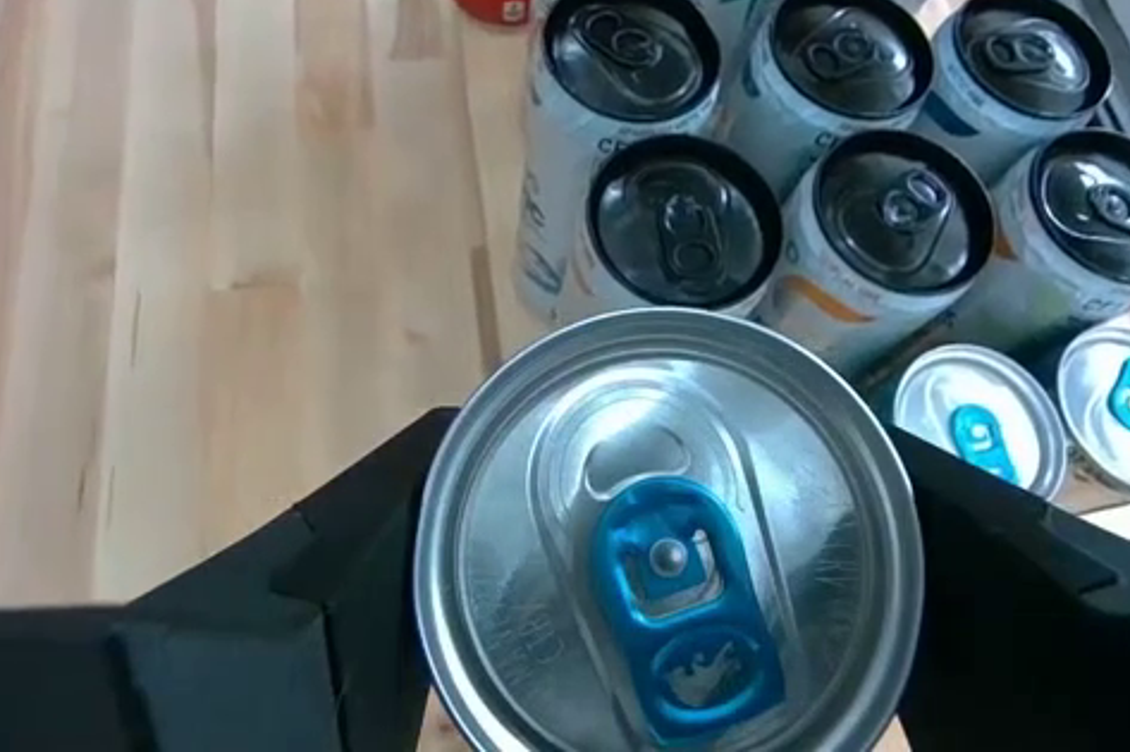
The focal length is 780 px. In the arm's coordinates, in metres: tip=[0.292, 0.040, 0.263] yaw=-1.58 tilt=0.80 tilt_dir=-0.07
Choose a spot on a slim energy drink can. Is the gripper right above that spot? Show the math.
Slim energy drink can: at (662, 538)
Spot straight below the gripper: (659, 451)
Gap right in the picture ~ -0.005 m
Gap up in the picture ~ -0.017 m
Picture right, in the arm's axes = (cos(yaw), sin(yaw)) = (cos(-1.58), sin(-1.58)) = (-0.009, -1.000)
Picture up, in the arm's axes = (-sin(yaw), cos(yaw)) = (1.000, -0.009)
Move = gap right * picture right + gap up * picture up = -0.005 * (-0.009, -1.000) + (-0.017) * (1.000, -0.009) = (-0.017, 0.005) m
New position = tip + move = (0.292, 0.040) + (-0.017, 0.005) = (0.275, 0.045) m
Length of the move = sqrt((-0.017)**2 + 0.005**2) = 0.018 m
Lined up (within 0.02 m)? 0.018 < 0.02, so yes
